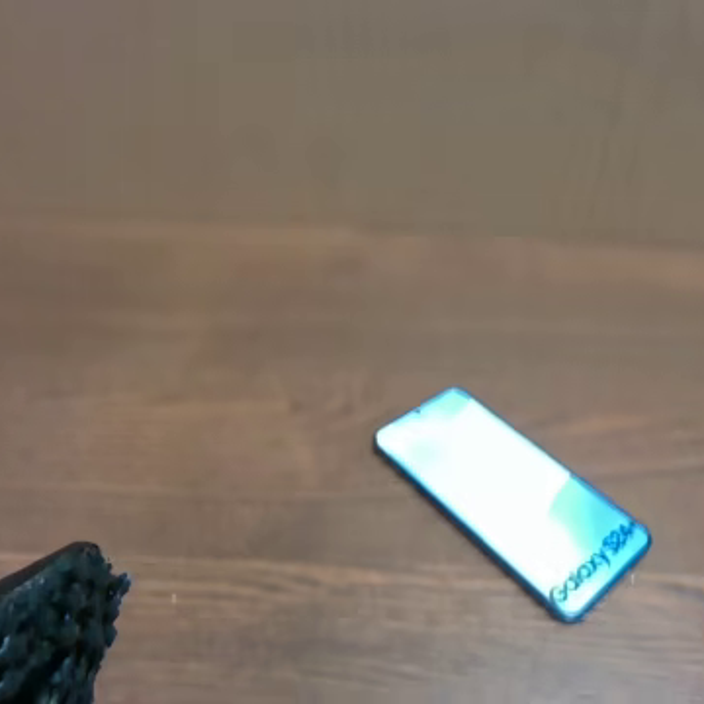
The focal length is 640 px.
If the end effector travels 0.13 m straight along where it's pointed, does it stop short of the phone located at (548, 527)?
yep

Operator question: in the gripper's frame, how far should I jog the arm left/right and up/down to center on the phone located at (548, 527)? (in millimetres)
68 mm right and 163 mm down

